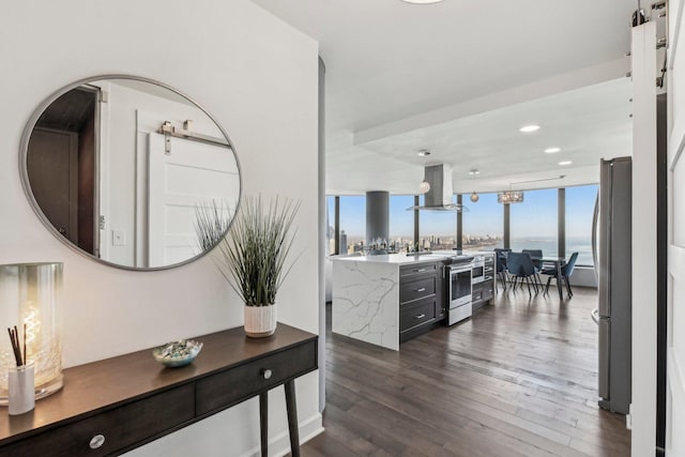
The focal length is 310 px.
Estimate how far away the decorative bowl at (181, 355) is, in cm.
113.8
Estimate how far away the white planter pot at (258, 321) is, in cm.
144.8
